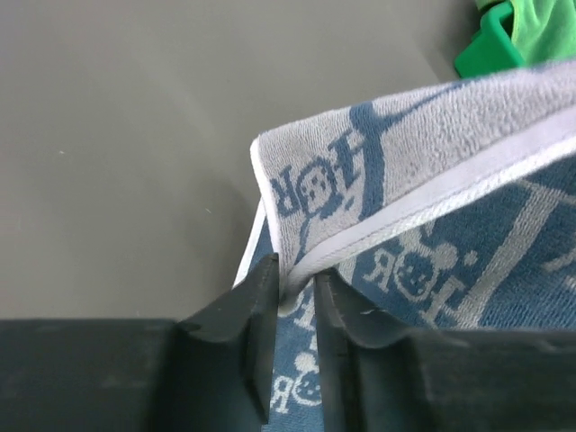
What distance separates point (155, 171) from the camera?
0.784 ft

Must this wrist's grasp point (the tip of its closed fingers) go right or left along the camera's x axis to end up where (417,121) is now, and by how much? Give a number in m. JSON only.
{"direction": "right", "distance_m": 0.041}

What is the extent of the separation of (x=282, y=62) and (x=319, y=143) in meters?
0.184

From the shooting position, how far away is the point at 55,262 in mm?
206

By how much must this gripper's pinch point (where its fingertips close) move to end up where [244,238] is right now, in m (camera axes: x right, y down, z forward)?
(-0.035, -0.004, 0.101)

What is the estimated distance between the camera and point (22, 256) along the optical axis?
0.201 m

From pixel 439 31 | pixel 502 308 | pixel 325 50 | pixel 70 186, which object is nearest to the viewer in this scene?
pixel 502 308

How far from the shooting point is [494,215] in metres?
0.137

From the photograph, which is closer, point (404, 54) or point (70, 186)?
point (70, 186)

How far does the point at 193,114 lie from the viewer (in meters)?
0.258

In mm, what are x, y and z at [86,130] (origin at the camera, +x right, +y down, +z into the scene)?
(-136, -57, 229)

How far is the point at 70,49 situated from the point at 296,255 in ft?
0.744

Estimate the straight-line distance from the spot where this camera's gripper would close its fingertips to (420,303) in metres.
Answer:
0.062

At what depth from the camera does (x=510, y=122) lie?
0.099m

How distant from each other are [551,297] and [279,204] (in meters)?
0.107

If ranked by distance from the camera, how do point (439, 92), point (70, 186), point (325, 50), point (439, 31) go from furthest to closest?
point (439, 31), point (325, 50), point (70, 186), point (439, 92)

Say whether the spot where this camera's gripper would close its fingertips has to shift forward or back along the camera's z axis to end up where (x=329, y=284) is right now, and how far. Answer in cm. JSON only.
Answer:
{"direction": "back", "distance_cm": 4.3}

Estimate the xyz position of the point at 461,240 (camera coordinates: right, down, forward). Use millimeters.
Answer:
(71, 10, 148)

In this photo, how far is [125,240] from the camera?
0.223 m

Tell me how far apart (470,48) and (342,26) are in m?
0.132

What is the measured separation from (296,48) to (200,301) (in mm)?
226

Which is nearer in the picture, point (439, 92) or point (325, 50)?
point (439, 92)

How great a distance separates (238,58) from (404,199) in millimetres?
224

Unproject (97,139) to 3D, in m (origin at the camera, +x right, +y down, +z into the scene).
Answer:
(-0.129, -0.051, 0.231)

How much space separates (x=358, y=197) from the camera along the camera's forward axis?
12.6cm

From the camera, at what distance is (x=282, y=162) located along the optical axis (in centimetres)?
15.4

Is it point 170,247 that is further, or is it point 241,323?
point 170,247
